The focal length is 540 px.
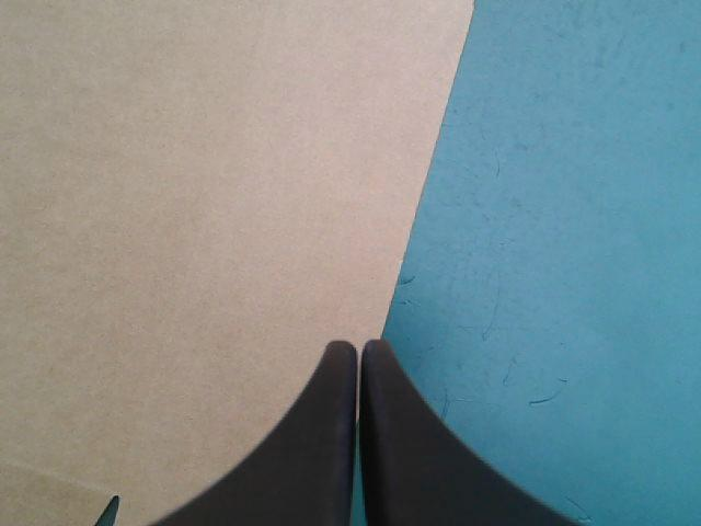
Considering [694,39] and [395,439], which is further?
[694,39]

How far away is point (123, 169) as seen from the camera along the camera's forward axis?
0.26 m

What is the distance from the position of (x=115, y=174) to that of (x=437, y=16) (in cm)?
17.8

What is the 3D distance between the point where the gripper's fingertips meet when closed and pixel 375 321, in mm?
136

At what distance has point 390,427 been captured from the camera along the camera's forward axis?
83 mm

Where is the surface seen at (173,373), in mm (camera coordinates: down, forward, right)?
(63, 253, -82)

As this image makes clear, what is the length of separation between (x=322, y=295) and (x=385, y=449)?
0.18m

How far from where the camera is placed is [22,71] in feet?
0.89

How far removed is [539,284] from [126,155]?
8.25 inches

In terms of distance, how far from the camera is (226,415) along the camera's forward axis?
0.824 feet

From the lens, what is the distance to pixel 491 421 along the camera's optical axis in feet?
0.84

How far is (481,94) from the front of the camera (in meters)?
0.27

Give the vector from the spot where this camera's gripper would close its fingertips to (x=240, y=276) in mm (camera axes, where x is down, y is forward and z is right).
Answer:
(-14, 135, -53)

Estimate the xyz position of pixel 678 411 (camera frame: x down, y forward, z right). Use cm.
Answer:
(8.2, 25.8, 15.5)

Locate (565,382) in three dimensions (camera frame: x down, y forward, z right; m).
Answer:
(0.069, 0.259, 0.103)

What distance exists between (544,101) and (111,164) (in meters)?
0.21

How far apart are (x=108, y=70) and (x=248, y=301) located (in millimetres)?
134

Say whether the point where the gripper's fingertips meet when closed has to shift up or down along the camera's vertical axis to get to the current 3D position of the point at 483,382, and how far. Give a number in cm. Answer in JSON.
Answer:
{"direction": "down", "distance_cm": 3.7}

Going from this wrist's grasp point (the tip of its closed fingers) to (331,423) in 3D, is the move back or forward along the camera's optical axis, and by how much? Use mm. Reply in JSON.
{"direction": "back", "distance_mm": 38}

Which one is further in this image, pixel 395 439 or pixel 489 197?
pixel 489 197

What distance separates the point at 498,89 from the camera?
0.27m

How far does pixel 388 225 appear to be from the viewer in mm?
263

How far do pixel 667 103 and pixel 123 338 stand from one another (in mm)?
287

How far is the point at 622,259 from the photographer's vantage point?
0.867 feet
